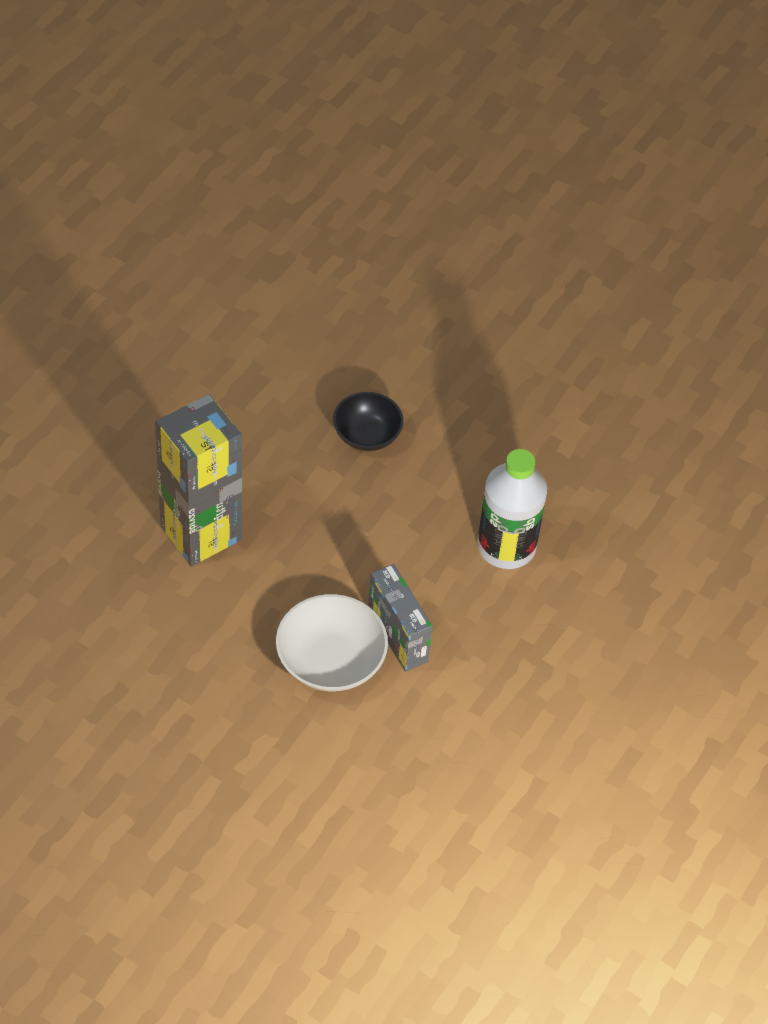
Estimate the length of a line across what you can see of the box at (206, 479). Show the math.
Physical size ≈ 9.1 cm
Opposite edges: (158, 482), (241, 477)
Size in the image = sqrt((241 - 158)^2 + (482 - 477)^2) = 83 px
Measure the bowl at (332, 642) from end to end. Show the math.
Physical size ≈ 11.7 cm
Opposite edges: (276, 642), (387, 642)
Size in the image = 387 - 276 = 111 px
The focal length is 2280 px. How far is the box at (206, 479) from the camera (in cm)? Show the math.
Distance from the camera = focal length * physical size / size in the image = 2280 * 9.1 / 83 = 250.0 cm
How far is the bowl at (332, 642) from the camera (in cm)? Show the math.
Distance from the camera = focal length * physical size / size in the image = 2280 * 11.7 / 111 = 240.3 cm
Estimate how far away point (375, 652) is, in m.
2.405
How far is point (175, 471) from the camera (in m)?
2.363
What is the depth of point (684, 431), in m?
2.613
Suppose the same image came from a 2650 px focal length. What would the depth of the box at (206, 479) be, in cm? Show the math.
Distance from the camera = focal length * physical size / size in the image = 2650 * 9.1 / 83 = 290.5 cm
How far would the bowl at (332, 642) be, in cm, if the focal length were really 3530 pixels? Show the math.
Distance from the camera = focal length * physical size / size in the image = 3530 * 11.7 / 111 = 372.1 cm
